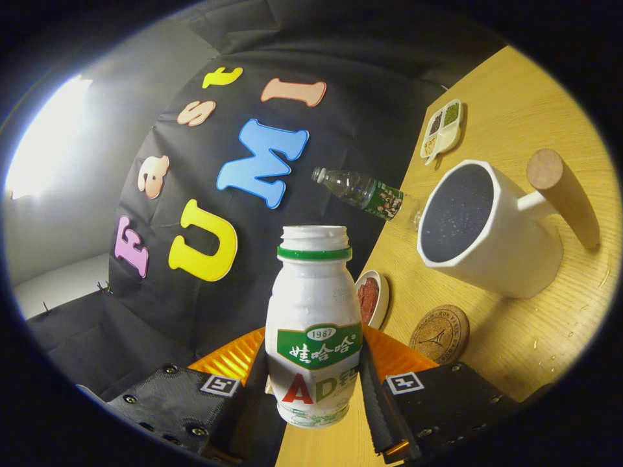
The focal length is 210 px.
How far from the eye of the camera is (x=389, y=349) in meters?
0.095

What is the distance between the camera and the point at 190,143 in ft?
2.633

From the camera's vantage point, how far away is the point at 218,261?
2.548 feet

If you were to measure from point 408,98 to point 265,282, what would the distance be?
1.105m

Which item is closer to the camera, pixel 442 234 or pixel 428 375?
pixel 428 375

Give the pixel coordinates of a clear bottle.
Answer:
(366, 192)

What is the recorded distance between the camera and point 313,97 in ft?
2.457

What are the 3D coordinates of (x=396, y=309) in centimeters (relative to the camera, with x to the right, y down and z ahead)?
(10.9, 11.0, 24.1)

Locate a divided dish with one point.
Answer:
[442,128]

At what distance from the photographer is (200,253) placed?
78.3 cm

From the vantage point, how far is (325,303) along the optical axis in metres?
0.094

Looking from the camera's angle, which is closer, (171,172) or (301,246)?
(301,246)

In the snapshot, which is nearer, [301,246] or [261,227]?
[301,246]

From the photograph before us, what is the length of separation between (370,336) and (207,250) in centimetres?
80.8

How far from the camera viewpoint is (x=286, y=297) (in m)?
0.097

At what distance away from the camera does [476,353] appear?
0.090 metres

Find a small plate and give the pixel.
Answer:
[371,298]

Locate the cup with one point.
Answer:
[483, 224]

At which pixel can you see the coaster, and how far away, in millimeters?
(439, 335), 139 millimeters

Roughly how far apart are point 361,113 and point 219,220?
765mm

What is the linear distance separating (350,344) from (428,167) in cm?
42.1

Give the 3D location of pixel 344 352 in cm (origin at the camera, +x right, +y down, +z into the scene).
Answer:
(1.7, 7.0, 9.3)
